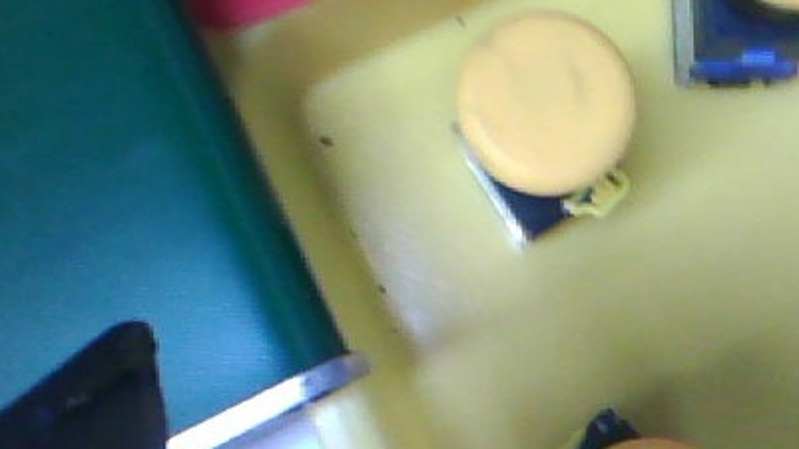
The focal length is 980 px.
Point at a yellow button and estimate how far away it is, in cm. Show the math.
Location: (544, 86)
Edge pixels: (545, 12), (545, 194)
Apparent size = 194 - 12 = 182 px
Real size ≈ 3.8 cm
Depth = focal length * real size / apparent size = 980 * 3.8 / 182 = 20.5 cm
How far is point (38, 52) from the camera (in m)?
0.21
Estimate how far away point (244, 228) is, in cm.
20.5
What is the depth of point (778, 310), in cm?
26.8
